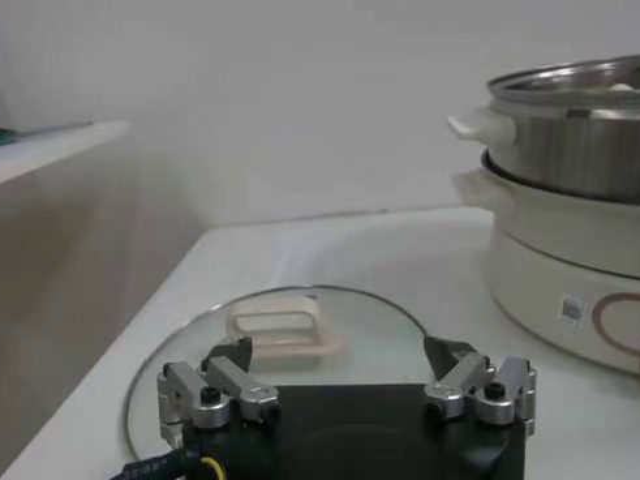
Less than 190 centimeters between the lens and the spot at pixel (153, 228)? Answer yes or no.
Yes.
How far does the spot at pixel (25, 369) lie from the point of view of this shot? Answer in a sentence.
The distance from the camera to the spot at pixel (25, 369) is 95.3 centimeters.
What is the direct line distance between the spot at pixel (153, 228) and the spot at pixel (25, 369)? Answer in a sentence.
The 3D distance between the spot at pixel (153, 228) and the spot at pixel (25, 369) comes to 50.2 centimeters.
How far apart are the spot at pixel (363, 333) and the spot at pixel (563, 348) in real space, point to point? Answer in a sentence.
The distance from the spot at pixel (363, 333) to the spot at pixel (563, 348) is 17.6 centimeters.
